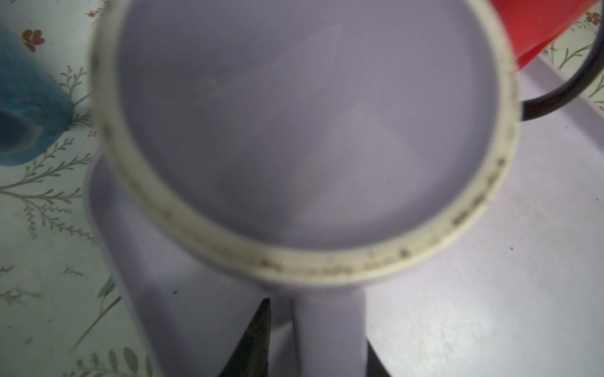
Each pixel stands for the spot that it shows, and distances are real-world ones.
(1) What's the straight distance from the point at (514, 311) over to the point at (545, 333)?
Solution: 1.7 centimeters
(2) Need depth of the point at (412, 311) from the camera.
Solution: 10.8 centimeters
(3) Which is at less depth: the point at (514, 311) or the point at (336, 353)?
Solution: the point at (336, 353)
